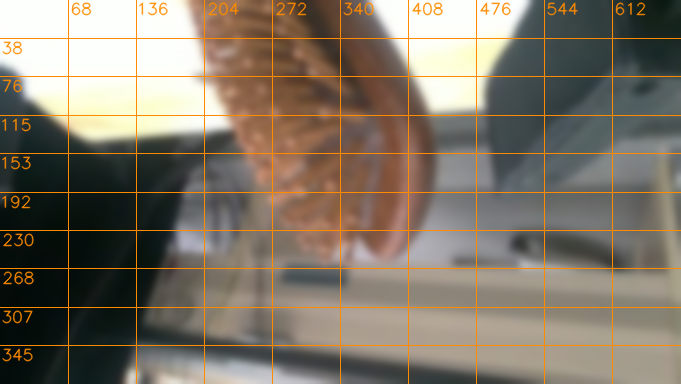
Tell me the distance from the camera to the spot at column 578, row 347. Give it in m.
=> approx. 1.184 m
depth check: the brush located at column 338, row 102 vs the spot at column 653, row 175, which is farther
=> the spot at column 653, row 175
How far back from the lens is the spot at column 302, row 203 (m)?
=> approx. 0.133 m
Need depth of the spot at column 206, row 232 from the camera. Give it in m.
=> approx. 1.985 m
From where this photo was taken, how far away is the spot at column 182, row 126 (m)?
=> approx. 0.521 m
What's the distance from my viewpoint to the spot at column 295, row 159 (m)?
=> approx. 0.127 m
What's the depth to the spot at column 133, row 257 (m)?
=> approx. 1.373 m
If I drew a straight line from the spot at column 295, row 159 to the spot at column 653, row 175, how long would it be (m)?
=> approx. 1.535 m
